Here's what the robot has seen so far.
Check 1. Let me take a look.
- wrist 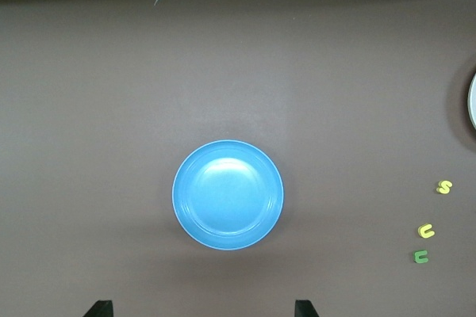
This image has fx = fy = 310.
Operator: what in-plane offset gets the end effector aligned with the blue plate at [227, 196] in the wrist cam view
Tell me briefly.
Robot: Move the gripper 0.6 in to the right and 0.7 in up.
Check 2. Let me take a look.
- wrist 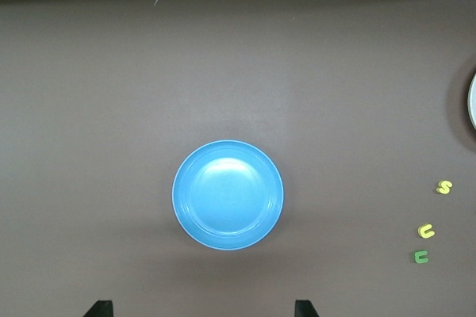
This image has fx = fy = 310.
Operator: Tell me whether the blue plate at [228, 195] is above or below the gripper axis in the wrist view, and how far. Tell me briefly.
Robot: Target offset 0.7 in up.
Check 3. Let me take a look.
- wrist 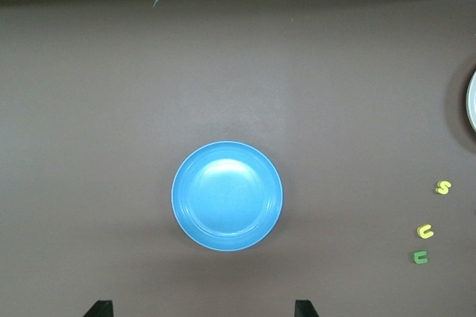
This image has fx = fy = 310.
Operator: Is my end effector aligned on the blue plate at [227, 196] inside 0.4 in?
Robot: nope
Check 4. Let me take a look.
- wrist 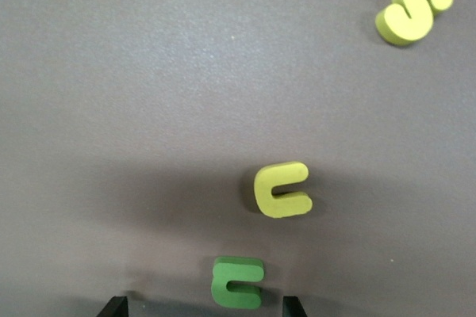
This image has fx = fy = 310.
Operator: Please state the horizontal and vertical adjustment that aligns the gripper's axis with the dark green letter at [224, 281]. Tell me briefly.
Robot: 0.4 in to the right and 0.8 in up, roughly.
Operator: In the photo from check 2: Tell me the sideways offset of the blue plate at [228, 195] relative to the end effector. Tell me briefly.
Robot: Roughly 0.7 in to the right.
